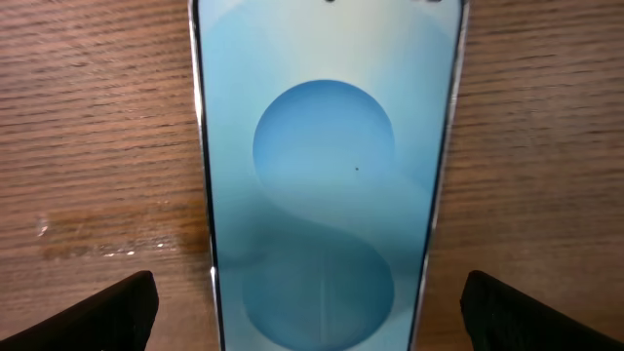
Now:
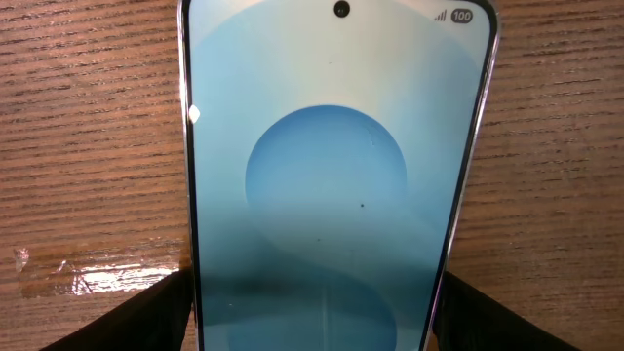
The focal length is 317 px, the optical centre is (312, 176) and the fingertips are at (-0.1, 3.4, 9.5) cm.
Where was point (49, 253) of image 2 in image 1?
[67, 218]
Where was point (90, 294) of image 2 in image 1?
[104, 257]
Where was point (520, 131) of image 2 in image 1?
[489, 101]
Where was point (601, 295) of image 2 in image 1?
[566, 254]
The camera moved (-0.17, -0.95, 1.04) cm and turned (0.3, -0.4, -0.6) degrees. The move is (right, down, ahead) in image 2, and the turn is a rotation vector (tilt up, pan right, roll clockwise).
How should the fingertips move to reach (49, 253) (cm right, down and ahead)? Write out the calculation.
Match in image 1: (67, 218)
Lens distortion: small
Without the rotation = (67, 218) rotated by (-0.3, 0.4, 0.6) degrees = (70, 217)
Parallax in y = 217 − 253 = -36 px
Pixels from centre = 217 − 176 = 41 px
Depth = (focal length × move down − pixels from centre × move ahead) ÷ parallax = (317 × (-0.95) − 41 × 1.04) ÷ (-36) = (-301.15 − 42.64) ÷ (-36) = -343.79 ÷ (-36) = 9.5 cm
Right of the camera ≈ -8.0 cm
Down from the camera ≈ 2.4 cm
Offset = (right, down, depth) − fingertips = (-8.0, 2.4, 9.5) − (-0.1, 3.4, 9.5) = (-7.9, -1.0, 0.0) cm
Between the fingers? no
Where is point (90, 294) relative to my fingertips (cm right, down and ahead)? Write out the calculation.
Match in image 1: (104, 257)
Lens distortion: small
Without the rotation = (104, 257) rotated by (-0.3, 0.4, 0.6) degrees = (106, 256)
Parallax in y = 256 − 294 = -38 px
Pixels from centre = 256 − 176 = 80 px
Depth = (focal length × move down − pixels from centre × move ahead) ÷ parallax = (317 × (-0.95) − 80 × 1.04) ÷ (-38) = (-301.15 − 83.2) ÷ (-38) = -384.35 ÷ (-38) = 10.1 cm
Right of the camera = (x − centre x) × depth ÷ focal length = (90 − 312) × 10.1 ÷ 317 = -7.1 cm
Down from the camera = (y − centre y) × depth ÷ focal length = (294 − 176) × 10.1 ÷ 317 = 3.8 cm
Offset = (right, down, depth) − fingertips = (-7.1, 3.8, 10.1) − (-0.1, 3.4, 9.5) = (-7.0, 0.4, 0.6) cm
Between the fingers? no
